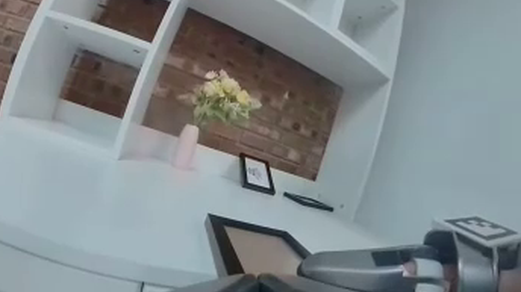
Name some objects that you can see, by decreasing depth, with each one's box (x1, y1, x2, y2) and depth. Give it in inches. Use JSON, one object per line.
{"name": "small potted plant", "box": [173, 70, 260, 169], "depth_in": 23.6}
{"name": "pink vase", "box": [173, 124, 200, 169], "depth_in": 23.4}

